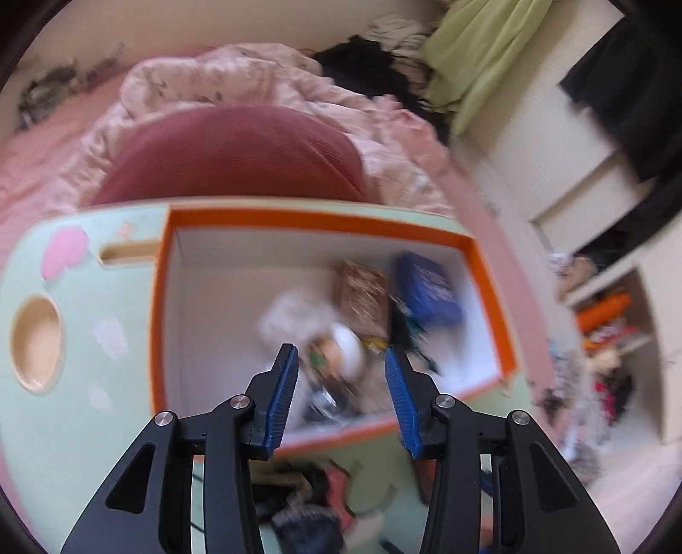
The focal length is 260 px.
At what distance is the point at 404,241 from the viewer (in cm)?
21.2

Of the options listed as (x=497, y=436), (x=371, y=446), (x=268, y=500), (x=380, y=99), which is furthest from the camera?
(x=380, y=99)

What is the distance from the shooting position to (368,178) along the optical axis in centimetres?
38.8

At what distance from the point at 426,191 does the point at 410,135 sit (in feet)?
0.567

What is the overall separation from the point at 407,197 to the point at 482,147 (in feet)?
2.079

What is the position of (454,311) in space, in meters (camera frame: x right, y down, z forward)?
(0.103, 0.021, 0.214)

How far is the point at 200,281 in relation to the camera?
0.172m

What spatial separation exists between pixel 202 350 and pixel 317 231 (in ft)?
0.371

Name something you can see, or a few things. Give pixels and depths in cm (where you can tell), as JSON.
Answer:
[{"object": "blue packet", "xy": [431, 290], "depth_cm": 20.6}, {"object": "orange box", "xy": [489, 299], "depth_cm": 19.7}, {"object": "brown packet", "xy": [362, 290], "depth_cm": 19.7}, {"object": "mint lap table", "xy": [85, 426]}]

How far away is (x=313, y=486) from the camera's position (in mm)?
124

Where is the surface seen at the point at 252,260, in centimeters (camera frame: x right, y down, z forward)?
(-6.3, -2.1, 18.8)

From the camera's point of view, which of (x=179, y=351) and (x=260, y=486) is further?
(x=179, y=351)

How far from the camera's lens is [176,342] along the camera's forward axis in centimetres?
13.9

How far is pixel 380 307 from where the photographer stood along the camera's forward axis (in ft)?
0.640

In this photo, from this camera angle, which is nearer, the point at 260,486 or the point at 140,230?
the point at 260,486

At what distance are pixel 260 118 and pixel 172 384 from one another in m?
0.256

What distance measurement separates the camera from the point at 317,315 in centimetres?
17.2

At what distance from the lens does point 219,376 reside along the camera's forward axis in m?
0.153
